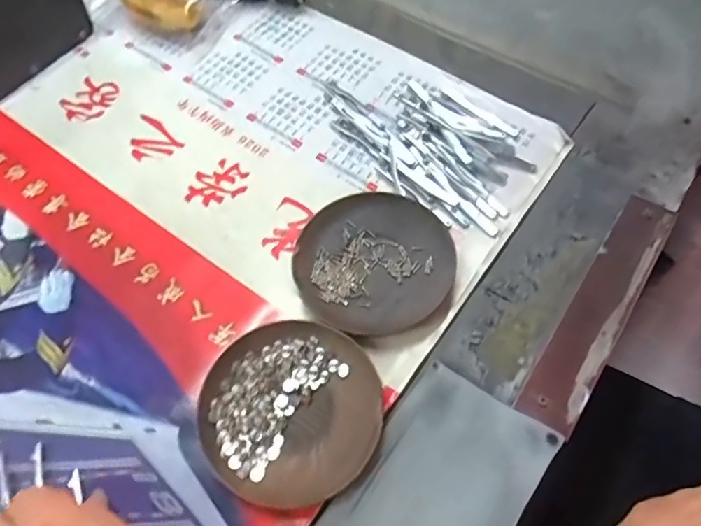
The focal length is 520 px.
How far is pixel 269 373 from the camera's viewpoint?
34.9 cm

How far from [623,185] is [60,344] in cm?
45.3

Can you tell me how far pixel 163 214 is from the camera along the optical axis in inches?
16.89

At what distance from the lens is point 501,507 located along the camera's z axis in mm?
312

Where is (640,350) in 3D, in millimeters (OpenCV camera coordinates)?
(543, 165, 977)

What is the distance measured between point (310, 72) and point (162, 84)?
142 millimetres

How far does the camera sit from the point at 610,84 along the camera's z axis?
0.48 meters

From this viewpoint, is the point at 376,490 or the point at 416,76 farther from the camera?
the point at 416,76

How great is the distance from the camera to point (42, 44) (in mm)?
502

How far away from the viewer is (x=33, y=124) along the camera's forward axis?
479mm

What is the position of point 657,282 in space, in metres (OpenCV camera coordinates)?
(0.557, 0.035, 0.945)

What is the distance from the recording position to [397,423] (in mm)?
338

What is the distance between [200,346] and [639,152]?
15.35 inches

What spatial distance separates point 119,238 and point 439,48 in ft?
1.13

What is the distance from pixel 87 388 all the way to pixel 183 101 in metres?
0.27

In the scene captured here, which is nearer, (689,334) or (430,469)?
(430,469)

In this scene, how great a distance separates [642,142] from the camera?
44.4 centimetres

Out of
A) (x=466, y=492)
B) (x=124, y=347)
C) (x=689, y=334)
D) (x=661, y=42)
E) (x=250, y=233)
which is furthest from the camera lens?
(x=689, y=334)

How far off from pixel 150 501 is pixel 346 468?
0.407 feet

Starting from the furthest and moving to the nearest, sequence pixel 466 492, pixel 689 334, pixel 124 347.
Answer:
pixel 689 334 > pixel 124 347 > pixel 466 492

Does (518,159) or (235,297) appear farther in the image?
(518,159)

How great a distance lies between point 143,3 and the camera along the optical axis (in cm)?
50.7

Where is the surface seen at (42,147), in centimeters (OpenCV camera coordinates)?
(-27.5, -10.3, 46.6)
